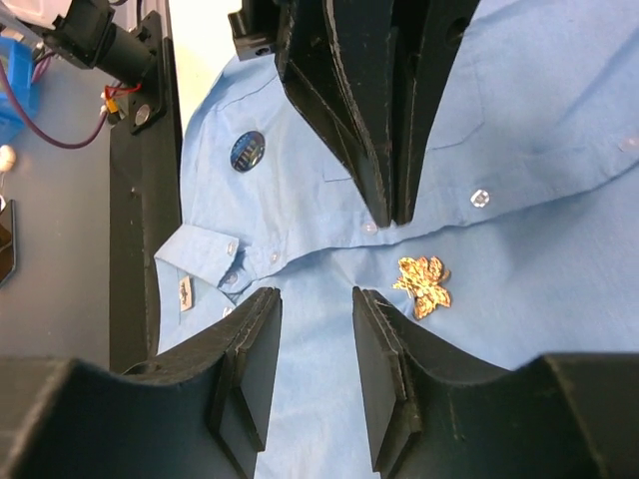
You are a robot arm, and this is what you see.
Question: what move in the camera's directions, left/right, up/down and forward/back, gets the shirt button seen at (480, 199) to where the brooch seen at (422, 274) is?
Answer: left 0.036m, down 0.050m and forward 0.007m

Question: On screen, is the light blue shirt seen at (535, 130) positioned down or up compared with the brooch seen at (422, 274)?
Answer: up

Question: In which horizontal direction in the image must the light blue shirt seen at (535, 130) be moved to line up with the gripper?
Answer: left

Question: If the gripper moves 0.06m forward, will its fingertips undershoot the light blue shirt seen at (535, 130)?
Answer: yes

